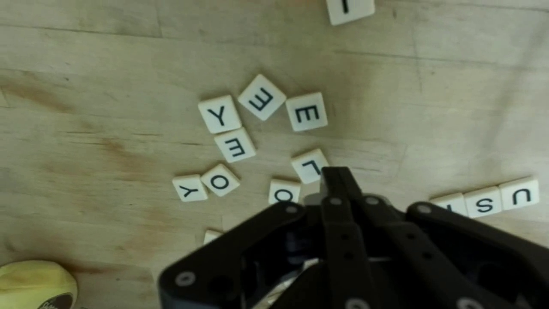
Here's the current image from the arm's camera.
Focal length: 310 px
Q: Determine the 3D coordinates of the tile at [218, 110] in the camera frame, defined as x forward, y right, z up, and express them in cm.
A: [16.7, -3.1, 2.4]
